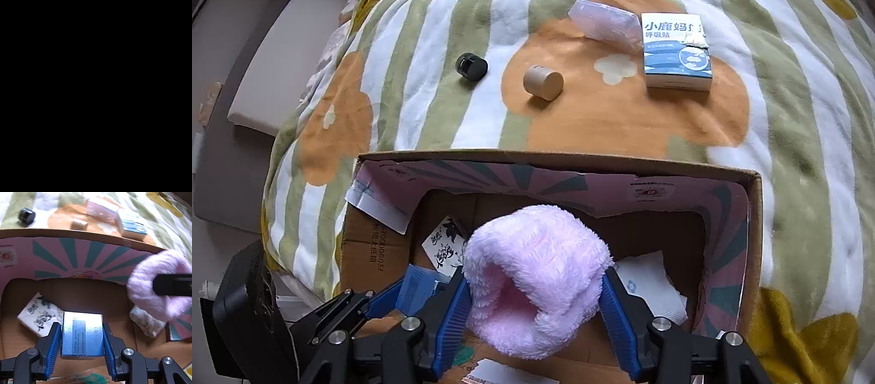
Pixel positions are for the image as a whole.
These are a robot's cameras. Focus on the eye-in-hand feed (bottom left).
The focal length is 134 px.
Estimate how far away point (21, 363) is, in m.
0.069
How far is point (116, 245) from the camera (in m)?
0.158
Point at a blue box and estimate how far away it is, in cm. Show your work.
Pixel: (82, 337)
Endpoints: (82, 312), (82, 358)
Size in pixels = 358 - 312 = 46 px
True size: about 3.8 cm
Depth = focal length * true size / size in pixels = 134 * 3.8 / 46 = 11.1 cm
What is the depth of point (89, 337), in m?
0.107
